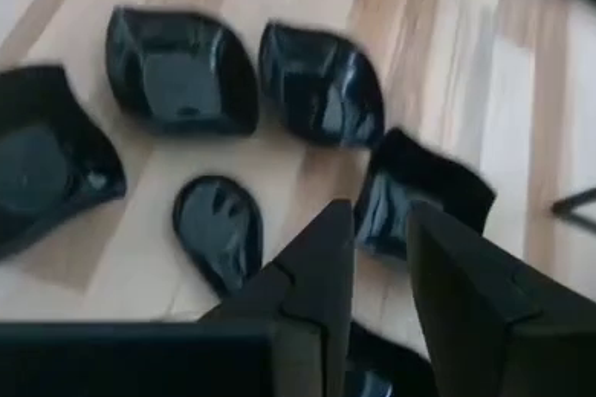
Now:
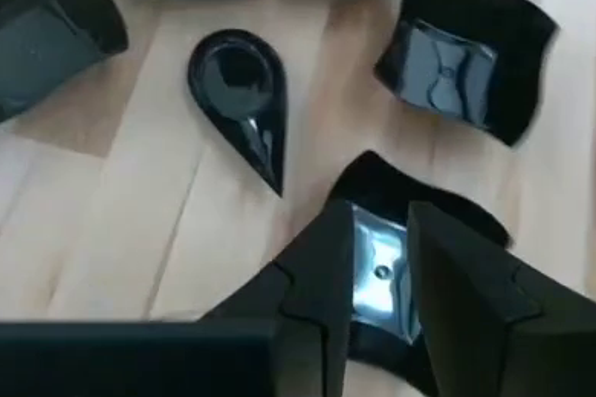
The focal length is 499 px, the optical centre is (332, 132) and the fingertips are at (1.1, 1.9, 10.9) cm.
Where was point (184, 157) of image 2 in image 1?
[160, 293]
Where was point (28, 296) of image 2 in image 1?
out of view
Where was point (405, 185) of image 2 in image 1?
[361, 339]
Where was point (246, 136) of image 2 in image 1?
[222, 278]
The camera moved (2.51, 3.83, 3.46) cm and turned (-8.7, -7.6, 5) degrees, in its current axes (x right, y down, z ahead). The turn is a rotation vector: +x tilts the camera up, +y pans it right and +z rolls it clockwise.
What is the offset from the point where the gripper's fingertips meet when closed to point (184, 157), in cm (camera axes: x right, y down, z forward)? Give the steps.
Match in image 1: (160, 293)
Lens distortion: small
Without the rotation = (160, 293) rotated by (8.7, 7.6, -5) degrees = (246, 219)
Shift in x = 246 − 184 = 62 px
Pixels from centre = 246 − 332 = -86 px
Depth = (focal length × move right − pixels from centre × move ahead) ÷ shift = (499 × 2.51 − (-86) × 3.46) ÷ 62 = (1252.49 − (-297.56)) ÷ 62 = 1550.05 ÷ 62 = 25.0 cm
Right of the camera = (x − centre x) × depth ÷ focal length = (184 − 332) × 25.0 ÷ 499 = -7.4 cm
Down from the camera = (y − centre y) × depth ÷ focal length = (157 − 132) × 25.0 ÷ 499 = 1.3 cm
From the fingertips = (right, down, depth) − fingertips = (-7.4, 1.3, 25.0) − (1.1, 1.9, 10.9) = (-8.5, -0.6, 14.1) cm
Is that point where the fingertips would close? no
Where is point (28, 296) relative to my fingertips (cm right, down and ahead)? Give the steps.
Match in image 1: out of view, so can't triangulate
Depth by eye ≈ 21.9 cm
Right of the camera ≈ -13.5 cm
Down from the camera ≈ 7.3 cm
From the fingertips = (right, down, depth) − fingertips = (-13.5, 7.3, 21.9) − (1.1, 1.9, 10.9) = (-14.6, 5.4, 11.0) cm
Is that point where the fingertips would close? no
